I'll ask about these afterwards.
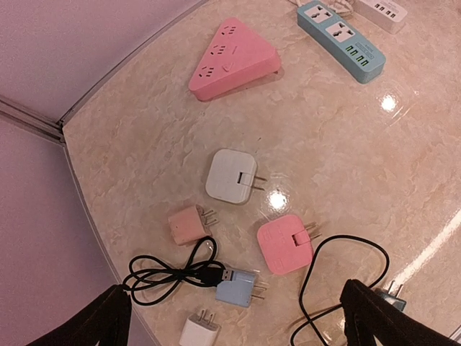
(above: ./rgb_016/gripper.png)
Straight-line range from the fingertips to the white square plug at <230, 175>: 23 cm.
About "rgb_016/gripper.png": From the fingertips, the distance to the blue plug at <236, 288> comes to 20 cm.
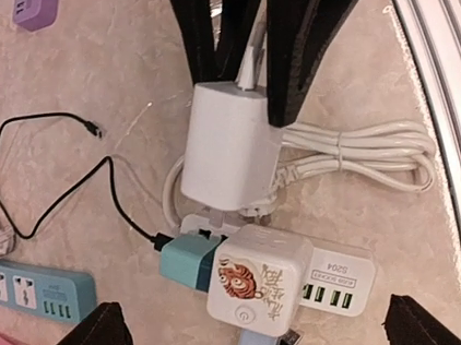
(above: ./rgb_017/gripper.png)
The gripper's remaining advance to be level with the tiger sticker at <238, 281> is 10 cm.
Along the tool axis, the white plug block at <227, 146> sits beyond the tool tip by 5 cm.
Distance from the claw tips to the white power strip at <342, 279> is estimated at 20 cm.
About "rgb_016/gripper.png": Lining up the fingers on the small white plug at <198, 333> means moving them 4 cm to the left and 22 cm down.
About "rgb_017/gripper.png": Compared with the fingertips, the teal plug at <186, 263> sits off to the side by 5 cm to the left.
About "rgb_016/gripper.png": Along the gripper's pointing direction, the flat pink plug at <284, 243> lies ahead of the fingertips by 16 cm.
